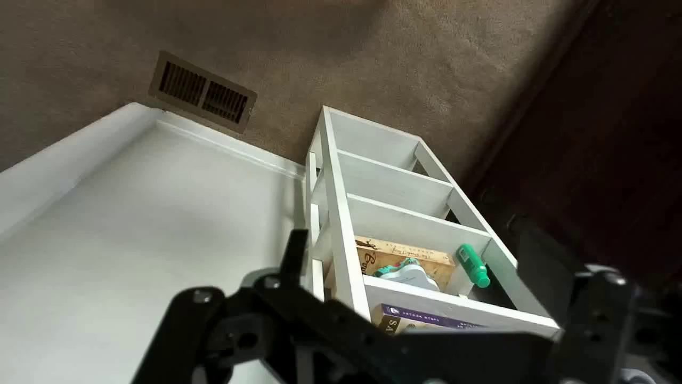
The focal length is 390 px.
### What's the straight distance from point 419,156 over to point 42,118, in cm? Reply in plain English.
Between point 419,156 and point 42,118, the distance is 77.5 centimetres.

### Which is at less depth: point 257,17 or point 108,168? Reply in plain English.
Of point 257,17 and point 108,168, the one in front from the camera's view is point 108,168.

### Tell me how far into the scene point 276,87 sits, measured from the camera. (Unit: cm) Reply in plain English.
Measured from the camera, point 276,87 is 80.7 centimetres away.

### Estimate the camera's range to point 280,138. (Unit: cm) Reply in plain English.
Point 280,138 is at a depth of 85.4 centimetres.

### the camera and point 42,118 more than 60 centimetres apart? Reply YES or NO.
YES

